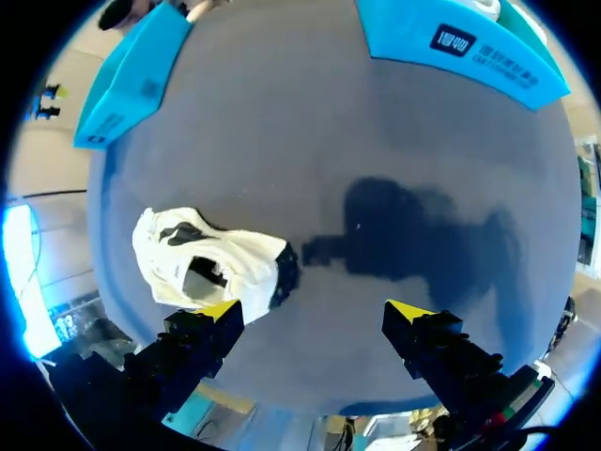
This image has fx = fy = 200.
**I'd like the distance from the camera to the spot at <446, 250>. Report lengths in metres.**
about 0.216m

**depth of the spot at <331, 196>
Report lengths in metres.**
about 0.231m

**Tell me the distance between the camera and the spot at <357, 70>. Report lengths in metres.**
about 0.200m

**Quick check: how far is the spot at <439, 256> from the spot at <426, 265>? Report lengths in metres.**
about 0.022m

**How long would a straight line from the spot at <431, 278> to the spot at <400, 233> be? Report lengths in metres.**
about 0.078m

